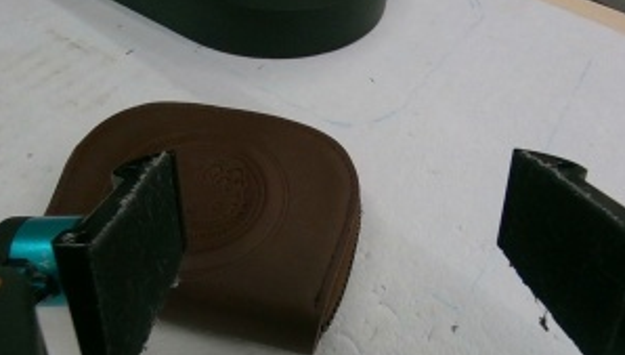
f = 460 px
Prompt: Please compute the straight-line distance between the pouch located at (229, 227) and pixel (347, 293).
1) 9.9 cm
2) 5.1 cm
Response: 2

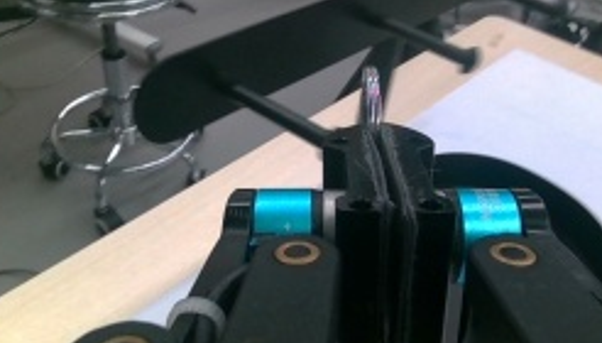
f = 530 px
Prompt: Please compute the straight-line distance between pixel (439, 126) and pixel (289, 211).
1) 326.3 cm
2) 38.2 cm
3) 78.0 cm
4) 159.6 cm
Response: 2

